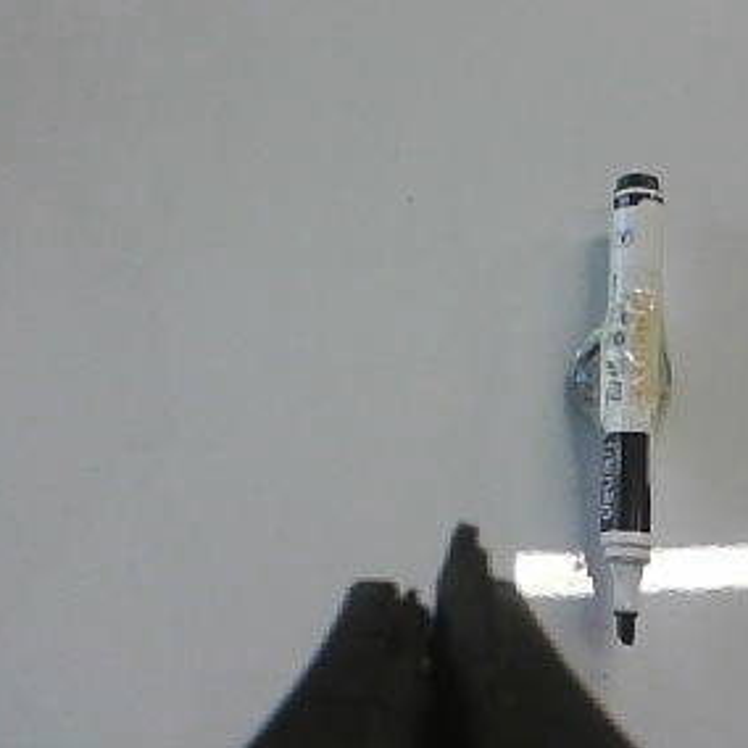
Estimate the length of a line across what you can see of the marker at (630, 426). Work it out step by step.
True span ≈ 13.4 cm
Edge pixels: (630, 175), (630, 641)
Span in the image = 641 - 175 = 466 px
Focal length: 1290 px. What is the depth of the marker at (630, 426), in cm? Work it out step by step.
Distance from the camera = focal length × true span / span in the image = 1290 × 13.4 / 466 = 37.1 cm
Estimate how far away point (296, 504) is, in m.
0.377
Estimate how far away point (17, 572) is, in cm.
37.1
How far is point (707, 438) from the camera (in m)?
0.385
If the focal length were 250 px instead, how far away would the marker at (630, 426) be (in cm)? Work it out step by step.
Distance from the camera = focal length × true span / span in the image = 250 × 13.4 / 466 = 7.2 cm
